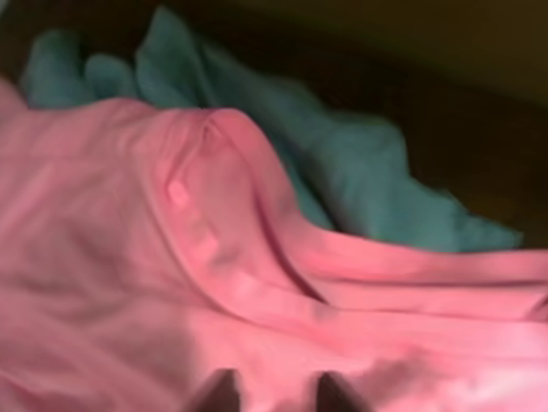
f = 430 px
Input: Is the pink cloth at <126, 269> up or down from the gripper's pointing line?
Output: Down.
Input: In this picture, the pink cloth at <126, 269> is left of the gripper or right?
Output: Left.
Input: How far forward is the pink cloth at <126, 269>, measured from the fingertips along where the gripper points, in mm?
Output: 165 mm.
